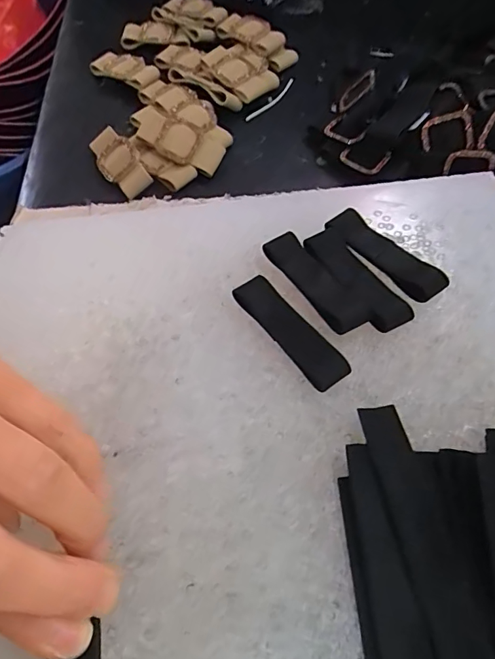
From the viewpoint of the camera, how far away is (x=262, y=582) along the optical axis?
0.471 feet

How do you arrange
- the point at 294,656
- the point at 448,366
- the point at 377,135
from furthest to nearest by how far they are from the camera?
the point at 377,135 > the point at 448,366 > the point at 294,656

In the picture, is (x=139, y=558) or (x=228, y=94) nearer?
(x=139, y=558)

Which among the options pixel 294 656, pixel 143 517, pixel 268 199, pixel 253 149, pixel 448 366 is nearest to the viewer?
pixel 294 656

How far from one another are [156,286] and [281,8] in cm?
36.1

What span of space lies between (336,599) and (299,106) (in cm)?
32.8

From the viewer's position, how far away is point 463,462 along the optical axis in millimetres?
160

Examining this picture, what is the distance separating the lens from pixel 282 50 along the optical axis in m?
0.380

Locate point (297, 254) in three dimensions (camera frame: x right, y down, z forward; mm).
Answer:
(23, -34, 211)

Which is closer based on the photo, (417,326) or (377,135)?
(417,326)

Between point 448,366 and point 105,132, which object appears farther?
point 105,132

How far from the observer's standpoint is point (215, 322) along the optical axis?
19.9 cm

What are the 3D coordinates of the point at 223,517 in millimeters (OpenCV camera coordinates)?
(-8, 66, 154)

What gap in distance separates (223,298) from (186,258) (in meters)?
0.032

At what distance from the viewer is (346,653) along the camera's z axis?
13.3cm

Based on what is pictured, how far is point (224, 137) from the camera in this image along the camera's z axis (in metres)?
0.321

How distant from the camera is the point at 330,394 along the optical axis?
0.178m

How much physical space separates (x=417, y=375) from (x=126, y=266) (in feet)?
0.458

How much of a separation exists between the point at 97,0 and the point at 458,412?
1.632ft

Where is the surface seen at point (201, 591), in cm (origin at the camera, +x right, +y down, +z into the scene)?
(-1.5, 8.6, 14.2)

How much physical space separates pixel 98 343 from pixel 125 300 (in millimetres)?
24

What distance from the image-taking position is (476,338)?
195 millimetres

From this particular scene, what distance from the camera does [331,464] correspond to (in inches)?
6.47
